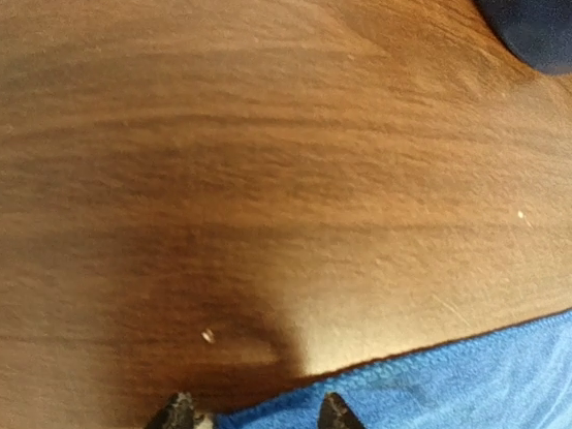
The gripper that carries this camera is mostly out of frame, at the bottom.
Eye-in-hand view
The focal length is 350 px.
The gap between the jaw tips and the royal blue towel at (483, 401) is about 0.111 metres.
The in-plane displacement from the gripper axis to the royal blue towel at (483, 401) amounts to 0.105 metres to the right and 0.033 metres down.
